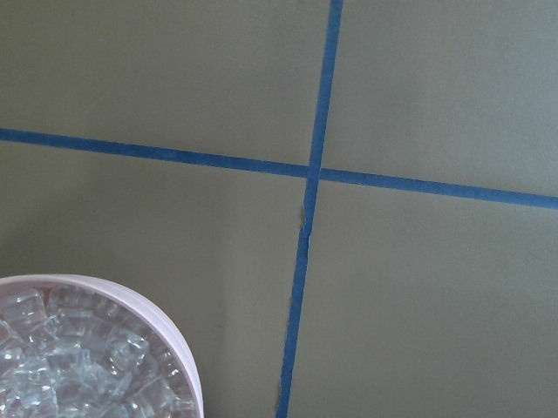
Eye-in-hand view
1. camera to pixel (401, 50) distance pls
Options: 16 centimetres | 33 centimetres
33 centimetres
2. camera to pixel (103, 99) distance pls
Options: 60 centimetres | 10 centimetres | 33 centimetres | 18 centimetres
33 centimetres
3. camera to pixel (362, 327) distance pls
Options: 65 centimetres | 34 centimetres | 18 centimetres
34 centimetres
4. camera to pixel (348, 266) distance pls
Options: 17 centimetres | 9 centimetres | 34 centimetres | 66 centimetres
34 centimetres
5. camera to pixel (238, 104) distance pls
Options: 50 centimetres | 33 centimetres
33 centimetres
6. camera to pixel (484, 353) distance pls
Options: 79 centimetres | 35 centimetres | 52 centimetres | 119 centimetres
35 centimetres
